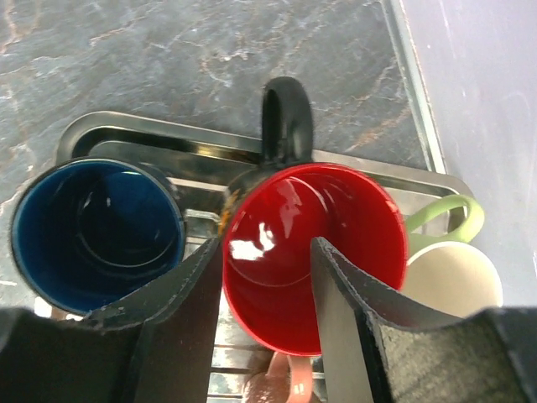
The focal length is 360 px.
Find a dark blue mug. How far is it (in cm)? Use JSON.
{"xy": [96, 235], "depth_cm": 26.5}
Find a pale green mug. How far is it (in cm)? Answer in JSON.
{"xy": [453, 281], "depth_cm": 24.6}
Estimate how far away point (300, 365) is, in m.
0.23
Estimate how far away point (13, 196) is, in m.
0.26
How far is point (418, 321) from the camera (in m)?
0.07
